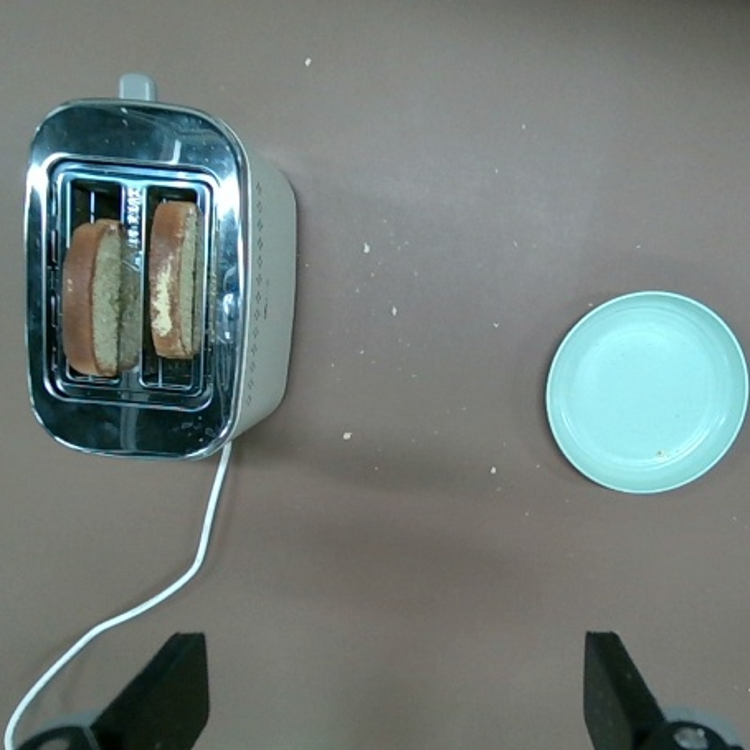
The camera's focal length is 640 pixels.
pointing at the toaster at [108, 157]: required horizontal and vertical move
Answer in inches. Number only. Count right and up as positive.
(-8.3, +8.0)

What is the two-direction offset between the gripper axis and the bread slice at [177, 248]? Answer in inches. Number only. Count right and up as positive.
(-6.0, +5.4)

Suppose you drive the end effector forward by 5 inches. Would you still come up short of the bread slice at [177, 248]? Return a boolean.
True

